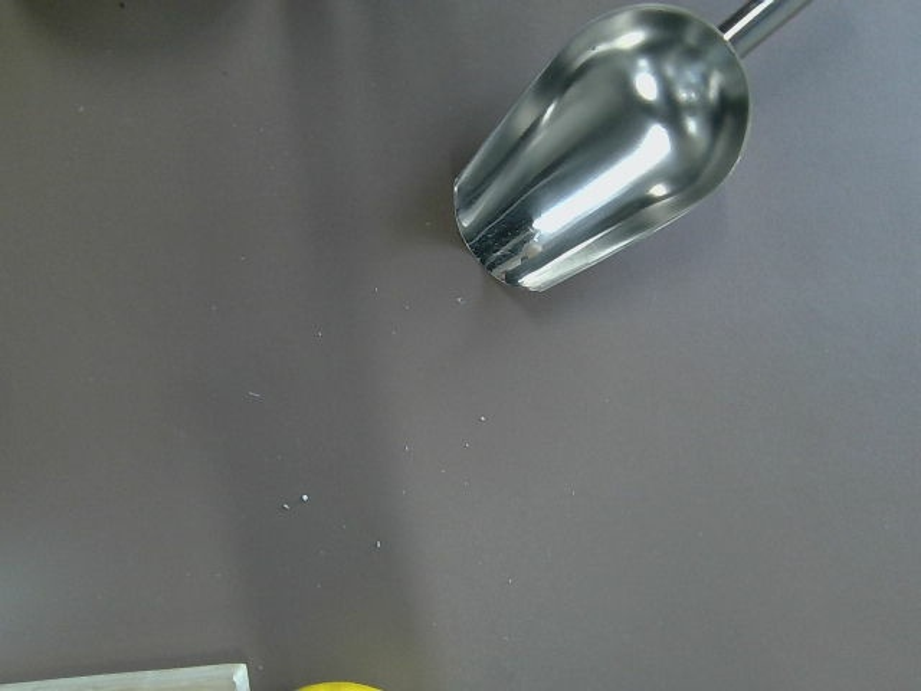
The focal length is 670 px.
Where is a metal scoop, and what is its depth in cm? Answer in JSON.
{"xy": [628, 130], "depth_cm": 31.8}
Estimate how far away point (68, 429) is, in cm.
35.2
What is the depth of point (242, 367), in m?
0.35
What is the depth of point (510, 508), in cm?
34.8
